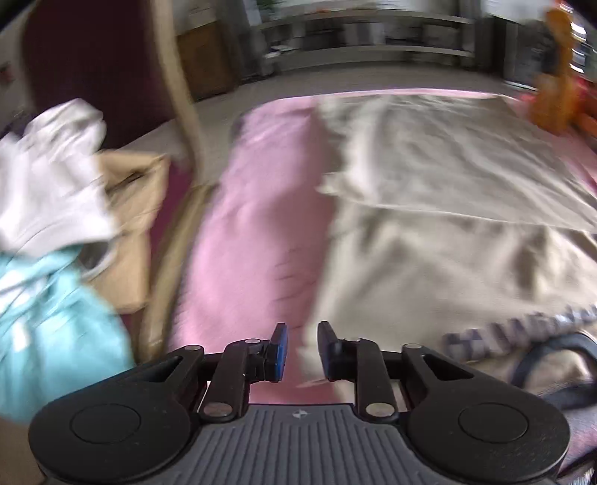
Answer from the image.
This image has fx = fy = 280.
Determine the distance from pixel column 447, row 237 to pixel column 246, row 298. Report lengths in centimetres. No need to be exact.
Around 18 cm
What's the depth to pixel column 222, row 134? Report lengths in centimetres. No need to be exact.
Around 138 cm
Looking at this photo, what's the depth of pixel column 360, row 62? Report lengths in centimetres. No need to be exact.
Around 185 cm
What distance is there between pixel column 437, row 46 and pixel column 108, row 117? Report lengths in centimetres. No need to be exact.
Around 246 cm
